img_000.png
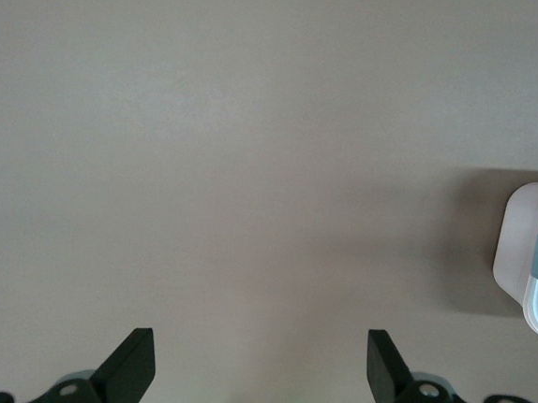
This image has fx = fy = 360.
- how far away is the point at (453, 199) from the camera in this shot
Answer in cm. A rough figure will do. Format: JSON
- {"estimate_cm": 61}
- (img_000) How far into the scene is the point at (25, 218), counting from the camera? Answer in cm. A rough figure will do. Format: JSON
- {"estimate_cm": 65}
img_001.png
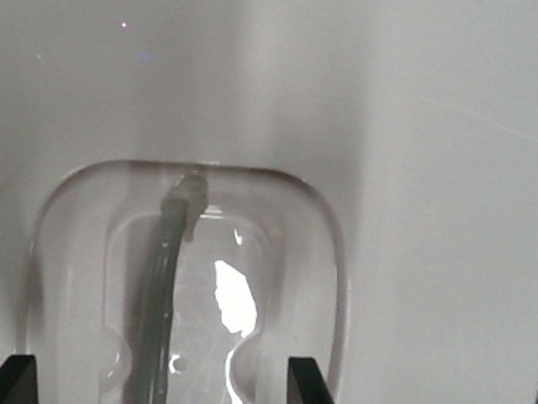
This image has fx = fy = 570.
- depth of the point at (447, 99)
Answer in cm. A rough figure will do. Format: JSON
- {"estimate_cm": 18}
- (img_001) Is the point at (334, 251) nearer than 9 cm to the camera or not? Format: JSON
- {"estimate": false}
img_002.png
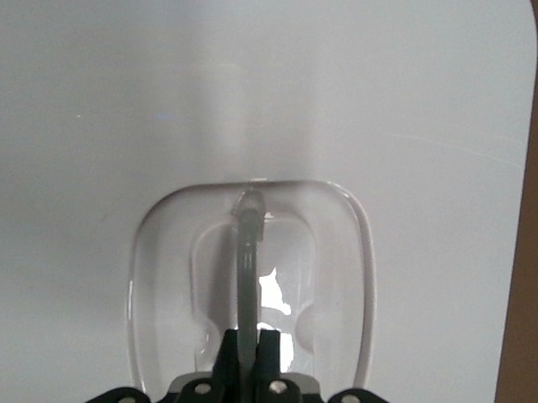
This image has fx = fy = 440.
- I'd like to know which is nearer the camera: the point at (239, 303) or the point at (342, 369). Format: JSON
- {"estimate": "point at (239, 303)"}
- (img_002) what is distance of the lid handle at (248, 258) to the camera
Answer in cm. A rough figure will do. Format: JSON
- {"estimate_cm": 14}
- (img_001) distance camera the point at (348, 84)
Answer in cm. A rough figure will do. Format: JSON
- {"estimate_cm": 18}
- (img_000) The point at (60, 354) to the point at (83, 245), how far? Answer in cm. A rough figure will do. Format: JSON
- {"estimate_cm": 22}
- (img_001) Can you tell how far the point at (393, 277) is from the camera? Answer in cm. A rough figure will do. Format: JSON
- {"estimate_cm": 20}
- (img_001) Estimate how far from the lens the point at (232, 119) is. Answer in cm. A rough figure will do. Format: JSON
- {"estimate_cm": 18}
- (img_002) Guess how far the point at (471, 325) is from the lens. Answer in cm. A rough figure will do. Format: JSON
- {"estimate_cm": 22}
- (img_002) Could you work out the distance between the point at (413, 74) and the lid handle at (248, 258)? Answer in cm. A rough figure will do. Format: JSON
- {"estimate_cm": 11}
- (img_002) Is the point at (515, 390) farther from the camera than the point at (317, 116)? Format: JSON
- {"estimate": true}
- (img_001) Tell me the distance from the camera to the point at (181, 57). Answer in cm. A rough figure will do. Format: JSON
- {"estimate_cm": 17}
